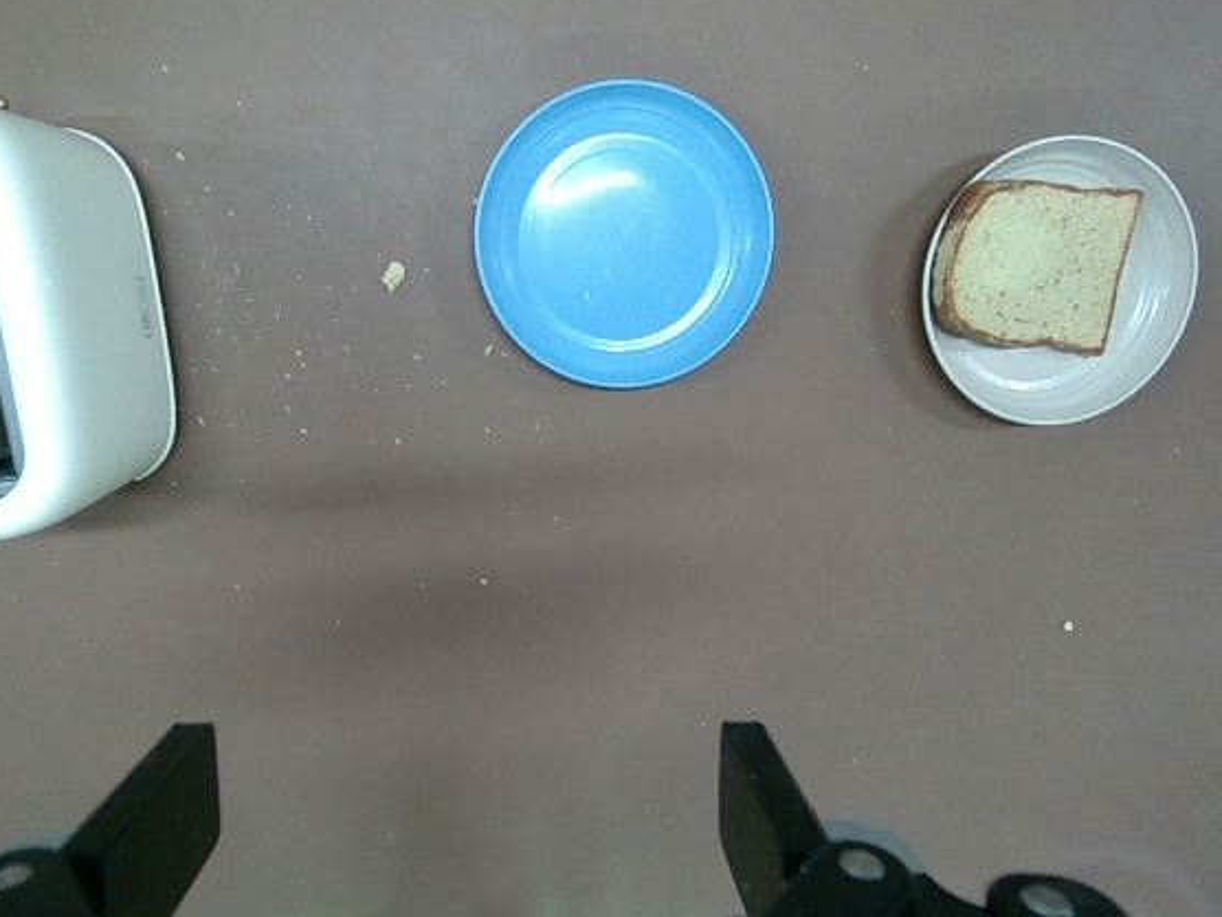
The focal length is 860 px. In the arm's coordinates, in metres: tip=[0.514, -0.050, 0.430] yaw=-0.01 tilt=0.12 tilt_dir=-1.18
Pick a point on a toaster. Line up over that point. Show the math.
Toaster: at (3, 221)
Where the gripper would land: (480, 383)
Gap right in the image ~ -0.224 m
Gap up in the image ~ 0.111 m
Image right, in the arm's axes = (cos(yaw), sin(yaw)) = (cos(-0.01), sin(-0.01)) = (1.000, -0.010)
Image up, in the arm's axes = (-sin(yaw), cos(yaw)) = (0.010, 1.000)
Move = gap right * image right + gap up * image up = -0.224 * (1.000, -0.010) + 0.111 * (0.010, 1.000) = (-0.223, 0.113) m
Target = tip + move = (0.514, -0.050) + (-0.223, 0.113) = (0.291, 0.063) m
Distance to move = sqrt((-0.223)**2 + 0.113**2) = 0.250 m
Already lined up (within 0.02 m)? 0.250 >= 0.02, so no
